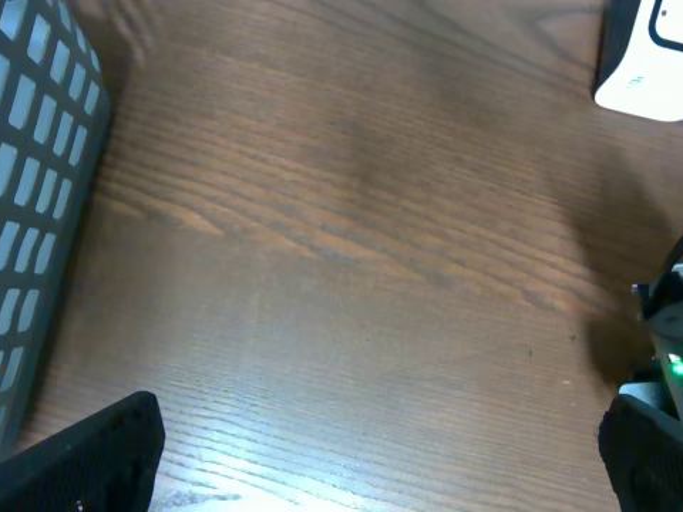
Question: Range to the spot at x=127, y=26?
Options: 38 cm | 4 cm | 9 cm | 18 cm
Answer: 38 cm

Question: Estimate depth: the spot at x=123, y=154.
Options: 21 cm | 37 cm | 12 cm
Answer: 37 cm

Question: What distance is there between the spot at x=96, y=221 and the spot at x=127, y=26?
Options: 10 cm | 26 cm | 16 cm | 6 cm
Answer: 16 cm

